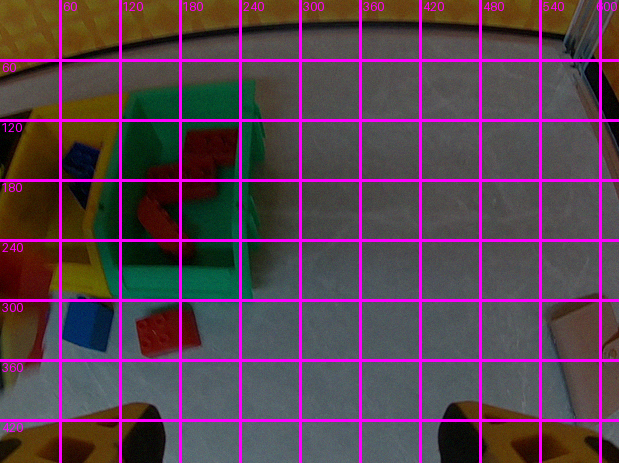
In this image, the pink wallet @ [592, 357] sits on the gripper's right.
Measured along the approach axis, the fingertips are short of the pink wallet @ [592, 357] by 4.8 in.
